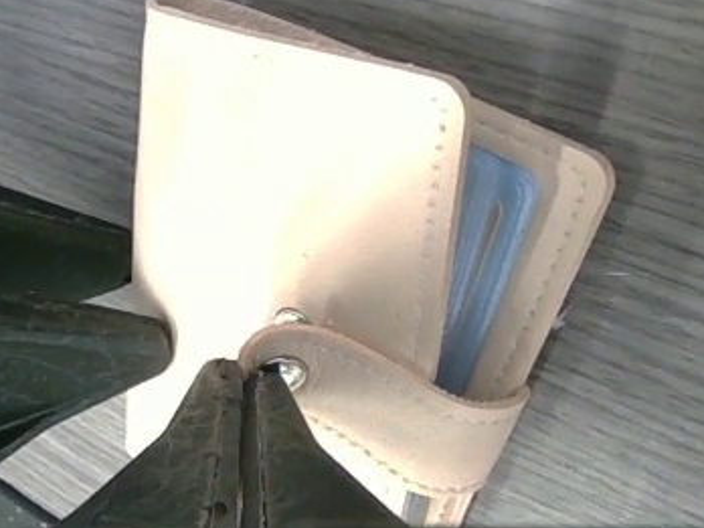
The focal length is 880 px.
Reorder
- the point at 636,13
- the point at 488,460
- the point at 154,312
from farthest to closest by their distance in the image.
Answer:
1. the point at 154,312
2. the point at 488,460
3. the point at 636,13

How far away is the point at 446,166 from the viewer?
130 millimetres

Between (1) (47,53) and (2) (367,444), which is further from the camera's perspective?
(1) (47,53)

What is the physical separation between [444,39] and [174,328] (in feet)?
0.251

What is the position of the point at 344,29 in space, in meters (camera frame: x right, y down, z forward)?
(-0.002, -0.040, 0.152)

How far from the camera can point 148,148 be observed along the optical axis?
159 millimetres

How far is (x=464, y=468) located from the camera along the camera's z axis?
14.8 cm

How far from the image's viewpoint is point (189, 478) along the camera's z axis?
0.299ft

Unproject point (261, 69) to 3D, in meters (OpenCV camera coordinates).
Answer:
(-0.015, -0.031, 0.141)

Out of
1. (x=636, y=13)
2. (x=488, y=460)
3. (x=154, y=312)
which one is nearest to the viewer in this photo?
(x=636, y=13)

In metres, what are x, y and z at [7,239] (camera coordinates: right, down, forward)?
(-0.070, -0.005, 0.170)

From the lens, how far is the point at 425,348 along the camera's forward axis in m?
0.144

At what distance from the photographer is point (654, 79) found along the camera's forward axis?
131mm

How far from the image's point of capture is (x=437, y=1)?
142 mm

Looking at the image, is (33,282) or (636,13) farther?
(33,282)

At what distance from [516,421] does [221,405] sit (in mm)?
66

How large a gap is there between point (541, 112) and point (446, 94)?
0.022 m

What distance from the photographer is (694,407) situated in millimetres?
146

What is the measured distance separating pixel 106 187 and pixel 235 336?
0.054m

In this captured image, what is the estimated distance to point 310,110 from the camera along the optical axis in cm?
13.8

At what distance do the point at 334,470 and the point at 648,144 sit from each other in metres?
0.072

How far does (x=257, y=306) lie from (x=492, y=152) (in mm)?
51

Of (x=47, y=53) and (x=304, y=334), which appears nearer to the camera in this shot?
(x=304, y=334)
